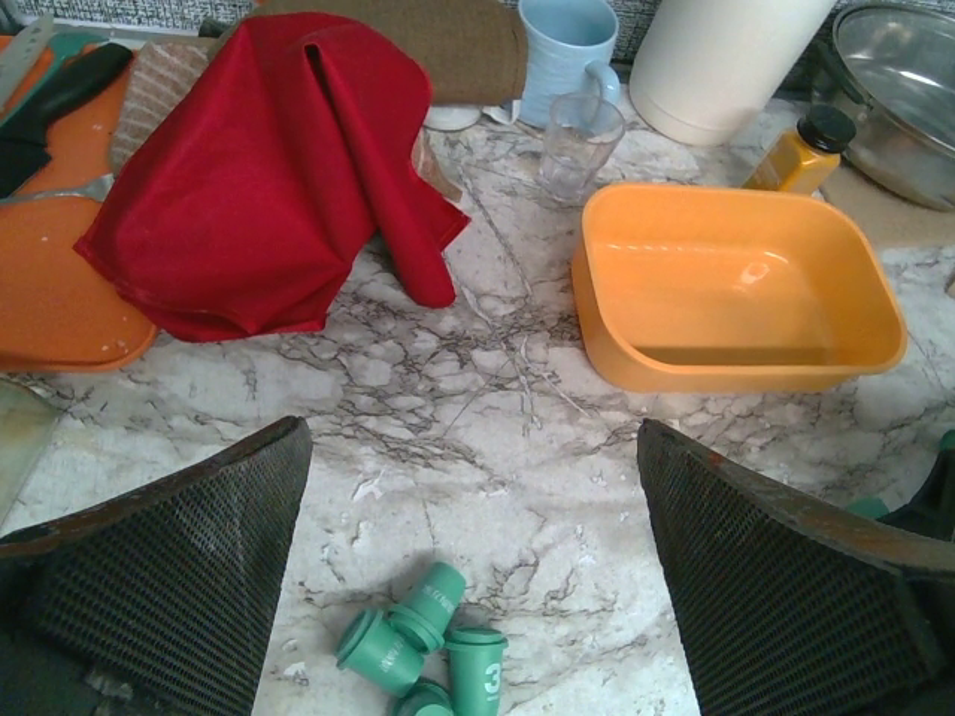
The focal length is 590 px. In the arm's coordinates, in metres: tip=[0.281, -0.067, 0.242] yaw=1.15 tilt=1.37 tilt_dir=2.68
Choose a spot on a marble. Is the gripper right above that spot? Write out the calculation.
Marble: pixel (475, 446)
Spot straight below the gripper: (397, 569)
Offset right in the image ≈ 0.048 m
Offset up in the image ≈ 0.082 m
Image right, in the arm's axes = (cos(yaw), sin(yaw)) = (cos(1.15), sin(1.15)) = (0.408, 0.913)
Image up, in the arm's axes = (-sin(yaw), cos(yaw)) = (-0.913, 0.408)
Move = offset right × image right + offset up × image up = 0.048 × (0.408, 0.913) + 0.082 × (-0.913, 0.408) = (-0.055, 0.077) m
New position = tip + move = (0.281, -0.067) + (-0.055, 0.077) = (0.226, 0.010) m
Length of the move = √((-0.055)² + 0.077²) = 0.095 m
Lined up (within 0.02 m)? 0.095 ≥ 0.02, so no
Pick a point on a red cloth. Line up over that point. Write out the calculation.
Red cloth: pixel (230, 230)
Spot straight below the gripper: (397, 569)
Offset right in the image ≈ -0.130 m
Offset up in the image ≈ 0.215 m
Image right, in the arm's axes = (cos(yaw), sin(yaw)) = (cos(1.15), sin(1.15)) = (0.408, 0.913)
Image up, in the arm's axes = (-sin(yaw), cos(yaw)) = (-0.913, 0.408)
Move = offset right × image right + offset up × image up = -0.130 × (0.408, 0.913) + 0.215 × (-0.913, 0.408) = (-0.249, -0.031) m
New position = tip + move = (0.281, -0.067) + (-0.249, -0.031) = (0.032, -0.098) m
Length of the move = √((-0.249)² + (-0.031)²) = 0.251 m
Lined up before the move (within 0.02 m)? 0.251 ≥ 0.02, so no
